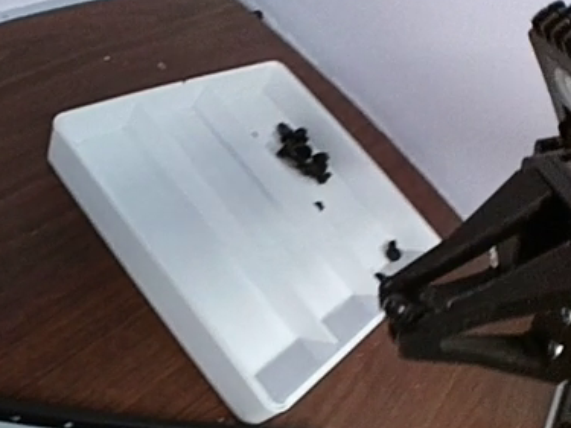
Operator: Checking: how far is the spot at [271, 418] from my camera right now? Roughly is fine.
Robot: ~14 in
Operator: From the camera, how far is the spot at [398, 40]? Roughly is fine.
Robot: ~26 in
Operator: In terms of distance from the camera, by what margin does the spot at [84, 22] exceed the spot at [78, 386]? Roughly is fine.
Robot: ~8 in
Operator: From this vantage point, how far off is the spot at [427, 398]? Roughly is fine.
Robot: ~17 in
Operator: How far is the spot at [70, 201] from where the picture was taken? Roughly is fine.
Robot: ~14 in
Operator: Let me know the depth of the spot at [279, 357]. Roughly is fine.
Robot: ~15 in
Operator: Compute the norm of the vector from the spot at [279, 357] to the spot at [78, 386]. Roughly is fine.
Robot: ~6 in
